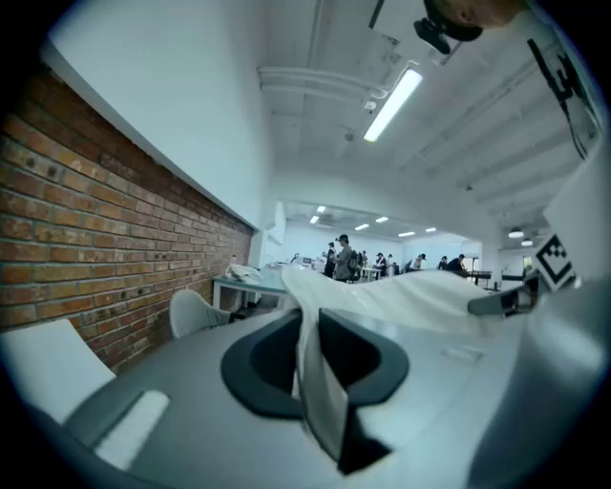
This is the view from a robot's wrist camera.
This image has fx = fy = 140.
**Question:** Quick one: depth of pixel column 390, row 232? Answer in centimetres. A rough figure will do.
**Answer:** about 521 cm

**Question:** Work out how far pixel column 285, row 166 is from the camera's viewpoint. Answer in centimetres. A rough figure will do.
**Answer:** about 272 cm

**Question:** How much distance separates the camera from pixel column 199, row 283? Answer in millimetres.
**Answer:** about 1019 mm

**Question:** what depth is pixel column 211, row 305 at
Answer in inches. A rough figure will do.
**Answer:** about 48 in

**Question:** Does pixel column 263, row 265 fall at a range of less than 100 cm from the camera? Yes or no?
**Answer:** no

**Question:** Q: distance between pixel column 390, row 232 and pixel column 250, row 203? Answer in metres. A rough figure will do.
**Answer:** about 5.32 m

